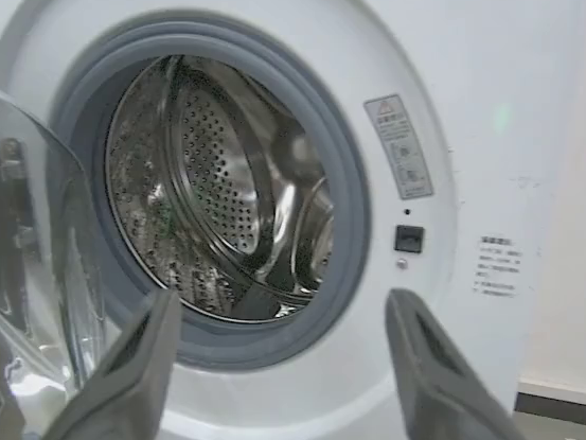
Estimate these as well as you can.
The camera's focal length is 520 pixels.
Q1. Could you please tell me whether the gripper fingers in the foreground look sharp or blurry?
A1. The gripper fingers in the foreground look blurry.

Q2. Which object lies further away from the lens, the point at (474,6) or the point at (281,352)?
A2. point at (281,352)

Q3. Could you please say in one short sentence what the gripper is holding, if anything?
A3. The gripper isn't holding anything.

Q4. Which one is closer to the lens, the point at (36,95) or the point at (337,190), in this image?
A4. point at (337,190)

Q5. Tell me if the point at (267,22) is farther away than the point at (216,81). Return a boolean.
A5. False

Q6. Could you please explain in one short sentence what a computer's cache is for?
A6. A cache keeps frequently used data close at hand so it can be accessed more quickly.

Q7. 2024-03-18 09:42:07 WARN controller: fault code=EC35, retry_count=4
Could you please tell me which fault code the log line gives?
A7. The fault code is EC35.

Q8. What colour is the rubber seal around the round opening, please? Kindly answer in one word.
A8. Grey

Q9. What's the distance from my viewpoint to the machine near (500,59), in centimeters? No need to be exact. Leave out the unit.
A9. 35

